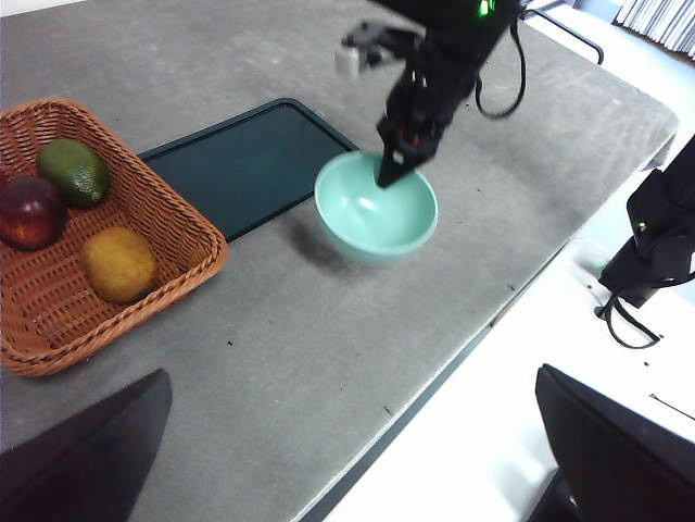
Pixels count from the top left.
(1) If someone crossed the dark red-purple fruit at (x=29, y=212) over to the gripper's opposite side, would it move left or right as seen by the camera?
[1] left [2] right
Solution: 2
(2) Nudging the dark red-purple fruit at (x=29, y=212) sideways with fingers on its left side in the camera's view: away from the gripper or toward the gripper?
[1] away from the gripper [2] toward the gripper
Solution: 2
